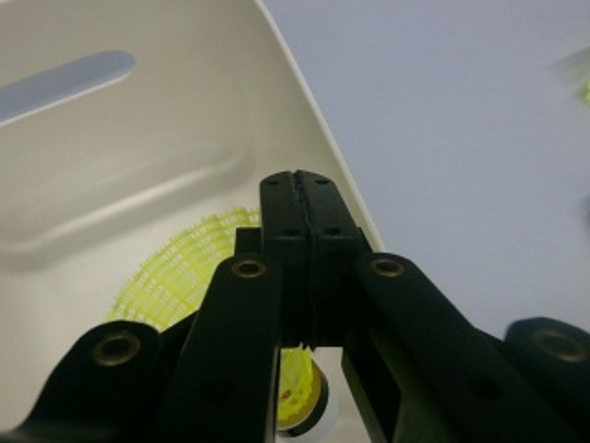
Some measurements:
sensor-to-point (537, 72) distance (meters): 0.310
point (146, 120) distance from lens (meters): 0.217
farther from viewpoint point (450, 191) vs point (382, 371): point (450, 191)
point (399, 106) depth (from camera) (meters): 0.292
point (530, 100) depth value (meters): 0.307
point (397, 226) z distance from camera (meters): 0.282
